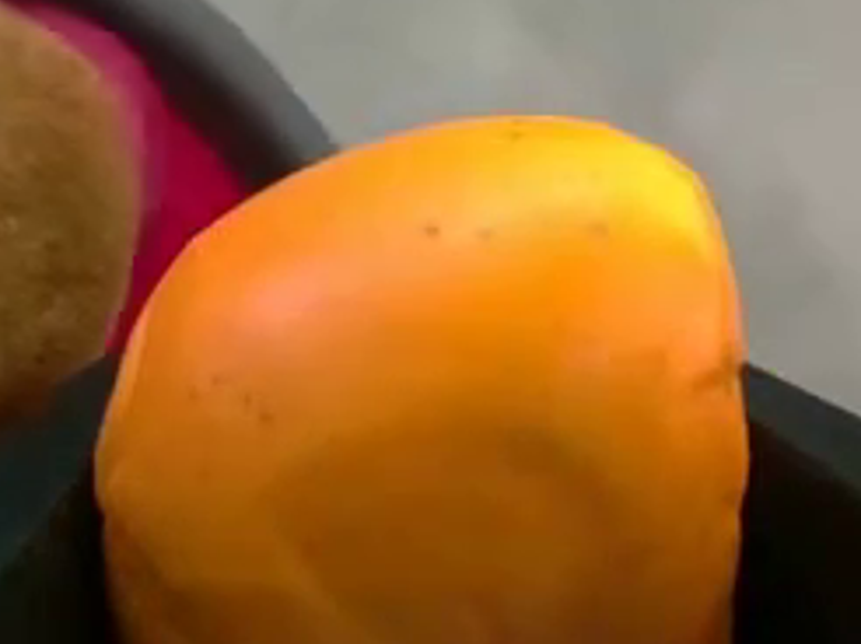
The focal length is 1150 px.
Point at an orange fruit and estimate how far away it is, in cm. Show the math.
Position in the image: (425, 498)
Edges: (96, 479), (743, 479)
Size in the image = 743 - 96 = 647 px
Actual size ≈ 4.6 cm
Depth = focal length · actual size / size in the image = 1150 · 4.6 / 647 = 8.2 cm
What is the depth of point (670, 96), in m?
1.878
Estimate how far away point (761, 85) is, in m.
2.007
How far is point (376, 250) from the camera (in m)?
0.077
